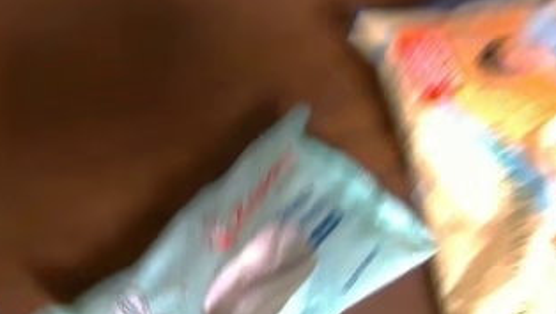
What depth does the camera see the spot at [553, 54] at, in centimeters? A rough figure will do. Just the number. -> 20
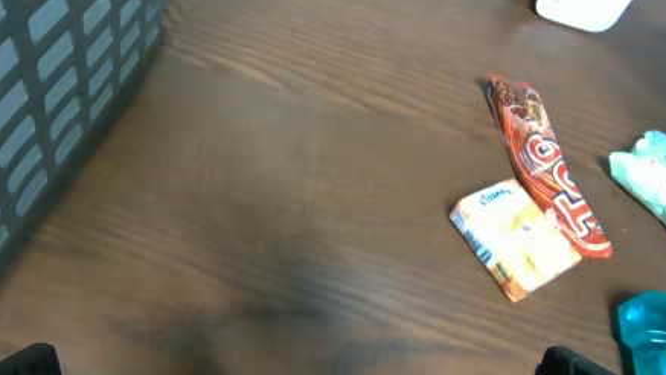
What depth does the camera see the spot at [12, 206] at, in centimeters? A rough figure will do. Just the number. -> 24
